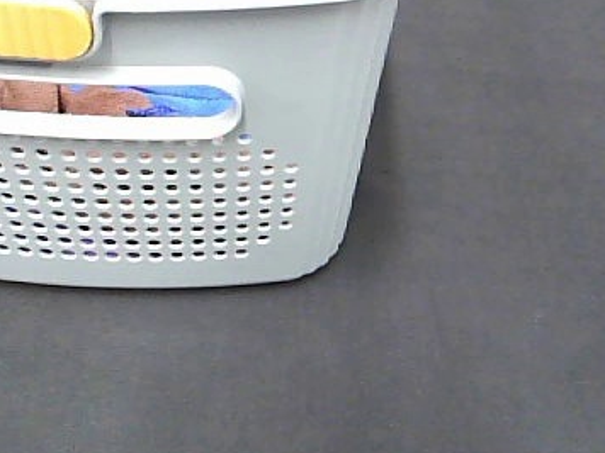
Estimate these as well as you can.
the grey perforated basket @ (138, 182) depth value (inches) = 13.7
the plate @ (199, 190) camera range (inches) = Can't see any plate
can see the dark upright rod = NO
